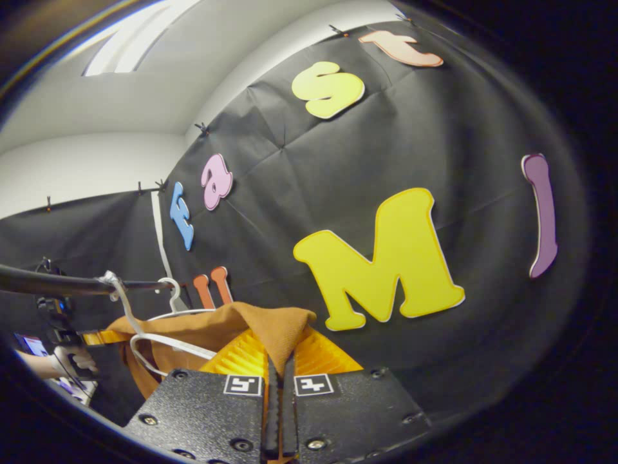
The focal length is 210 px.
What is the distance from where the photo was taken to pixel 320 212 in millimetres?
493

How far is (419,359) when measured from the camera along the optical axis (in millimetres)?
339

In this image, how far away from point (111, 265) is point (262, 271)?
0.939 meters

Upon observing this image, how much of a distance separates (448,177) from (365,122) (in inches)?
9.43

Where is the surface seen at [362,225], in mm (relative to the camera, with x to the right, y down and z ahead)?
(114, -17, 435)

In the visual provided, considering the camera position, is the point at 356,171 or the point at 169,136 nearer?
the point at 356,171

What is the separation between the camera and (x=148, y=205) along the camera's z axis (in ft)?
3.249

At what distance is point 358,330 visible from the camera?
1.404 ft

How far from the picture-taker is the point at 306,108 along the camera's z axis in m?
0.508

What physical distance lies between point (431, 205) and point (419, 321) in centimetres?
26.5

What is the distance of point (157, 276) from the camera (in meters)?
0.873

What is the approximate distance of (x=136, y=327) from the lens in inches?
5.58

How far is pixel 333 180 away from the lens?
47.7 centimetres

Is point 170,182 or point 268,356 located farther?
point 170,182

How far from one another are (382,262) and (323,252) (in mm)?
139

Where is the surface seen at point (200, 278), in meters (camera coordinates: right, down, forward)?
(-0.482, 0.236, 0.816)

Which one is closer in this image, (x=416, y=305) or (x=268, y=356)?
(x=268, y=356)
